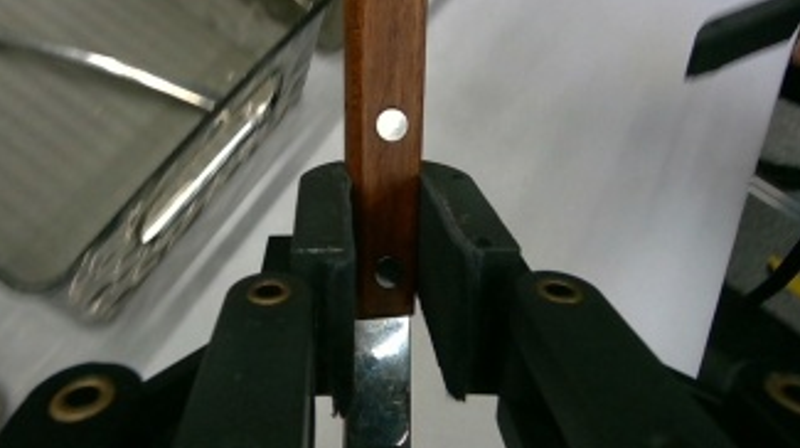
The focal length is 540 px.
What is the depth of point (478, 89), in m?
0.302
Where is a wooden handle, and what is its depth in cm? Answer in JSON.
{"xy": [392, 178], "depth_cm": 8.9}
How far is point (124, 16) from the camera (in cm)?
27.5
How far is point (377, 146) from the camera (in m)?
0.087
